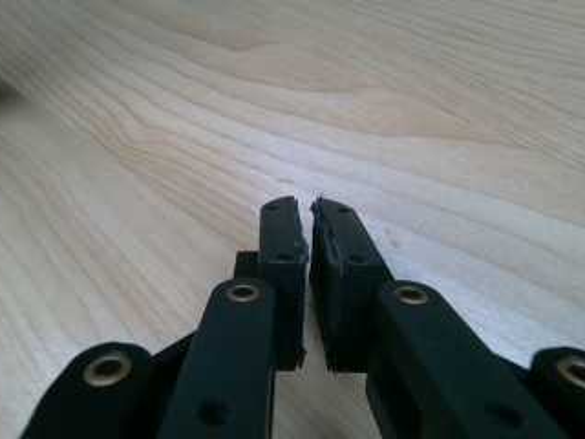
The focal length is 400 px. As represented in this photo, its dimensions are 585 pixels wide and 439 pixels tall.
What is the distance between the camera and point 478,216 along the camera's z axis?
0.396 ft

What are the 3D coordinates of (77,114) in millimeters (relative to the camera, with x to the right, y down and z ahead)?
(-92, -45, 165)

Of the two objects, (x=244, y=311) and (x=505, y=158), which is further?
(x=505, y=158)

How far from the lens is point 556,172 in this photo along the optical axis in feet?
0.412

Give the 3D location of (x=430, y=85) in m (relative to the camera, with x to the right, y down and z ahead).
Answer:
(0.051, -0.050, 0.150)

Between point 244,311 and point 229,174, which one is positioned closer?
point 244,311

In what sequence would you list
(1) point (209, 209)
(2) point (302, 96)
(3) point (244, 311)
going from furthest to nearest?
(2) point (302, 96) > (1) point (209, 209) > (3) point (244, 311)

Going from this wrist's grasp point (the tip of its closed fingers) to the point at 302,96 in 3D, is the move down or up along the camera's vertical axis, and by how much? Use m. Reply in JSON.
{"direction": "up", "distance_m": 0.054}

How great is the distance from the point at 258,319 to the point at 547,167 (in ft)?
0.365

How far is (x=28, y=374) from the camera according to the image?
11.0cm

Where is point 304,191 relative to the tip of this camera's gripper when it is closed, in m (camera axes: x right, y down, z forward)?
(0.001, -0.016, 0.020)

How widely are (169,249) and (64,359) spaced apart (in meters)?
0.043

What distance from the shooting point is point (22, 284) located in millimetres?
126

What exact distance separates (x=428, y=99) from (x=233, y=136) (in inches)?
2.86

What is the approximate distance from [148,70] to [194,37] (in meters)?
0.027

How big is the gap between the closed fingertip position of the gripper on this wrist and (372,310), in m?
0.041

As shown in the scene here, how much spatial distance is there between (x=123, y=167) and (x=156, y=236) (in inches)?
1.41

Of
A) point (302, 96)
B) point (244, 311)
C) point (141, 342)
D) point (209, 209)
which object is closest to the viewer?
point (244, 311)

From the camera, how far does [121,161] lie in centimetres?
14.8

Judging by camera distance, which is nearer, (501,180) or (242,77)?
(501,180)

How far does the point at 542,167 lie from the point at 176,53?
0.498 feet

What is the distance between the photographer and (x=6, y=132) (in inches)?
6.47

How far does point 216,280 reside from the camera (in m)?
0.119

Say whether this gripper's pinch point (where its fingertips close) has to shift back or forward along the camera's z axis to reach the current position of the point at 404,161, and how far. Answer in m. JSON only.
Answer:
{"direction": "forward", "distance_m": 0.021}

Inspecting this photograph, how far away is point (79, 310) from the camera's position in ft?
0.390

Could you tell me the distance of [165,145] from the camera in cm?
15.0

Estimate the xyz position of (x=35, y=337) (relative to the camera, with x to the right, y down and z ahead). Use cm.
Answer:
(-7.8, 3.6, 11.6)
